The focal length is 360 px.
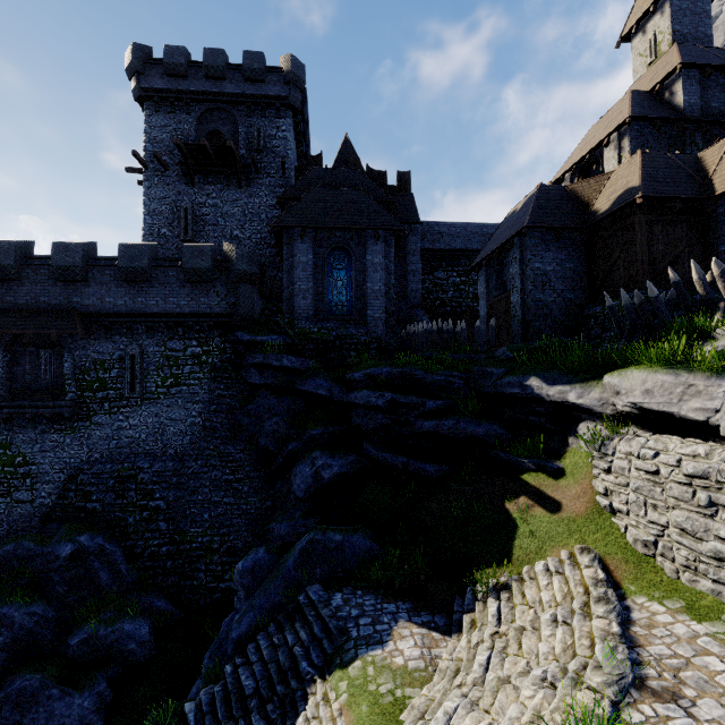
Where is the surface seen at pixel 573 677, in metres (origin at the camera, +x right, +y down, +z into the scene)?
(3.11, 4.65, 5.34)

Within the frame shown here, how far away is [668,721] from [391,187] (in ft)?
98.5

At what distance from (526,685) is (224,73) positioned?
3290 cm

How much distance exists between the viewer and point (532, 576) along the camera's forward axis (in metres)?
8.79

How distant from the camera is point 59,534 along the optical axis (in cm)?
1573

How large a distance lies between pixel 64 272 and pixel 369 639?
66.4ft

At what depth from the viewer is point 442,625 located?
354 inches

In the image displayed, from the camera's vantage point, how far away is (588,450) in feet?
33.1

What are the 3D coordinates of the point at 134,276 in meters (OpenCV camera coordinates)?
(-11.23, -4.21, 17.83)

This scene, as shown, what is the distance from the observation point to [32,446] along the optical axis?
17.7 metres

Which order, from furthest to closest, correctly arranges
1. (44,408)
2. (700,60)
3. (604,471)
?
(700,60)
(44,408)
(604,471)

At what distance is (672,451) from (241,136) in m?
28.5

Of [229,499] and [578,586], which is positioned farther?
[229,499]

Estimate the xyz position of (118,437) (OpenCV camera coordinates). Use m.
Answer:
(-12.20, 3.76, 18.11)

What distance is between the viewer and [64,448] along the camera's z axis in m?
17.8

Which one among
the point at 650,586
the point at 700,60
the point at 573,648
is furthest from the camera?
the point at 700,60

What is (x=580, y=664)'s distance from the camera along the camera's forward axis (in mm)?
5590

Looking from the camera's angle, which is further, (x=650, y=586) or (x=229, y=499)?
(x=229, y=499)

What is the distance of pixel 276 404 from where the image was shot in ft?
58.2

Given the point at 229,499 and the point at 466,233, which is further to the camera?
the point at 466,233

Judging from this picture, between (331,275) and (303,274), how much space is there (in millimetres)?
1597

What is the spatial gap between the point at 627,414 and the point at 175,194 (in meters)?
27.6

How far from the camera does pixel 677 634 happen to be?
6.11 meters
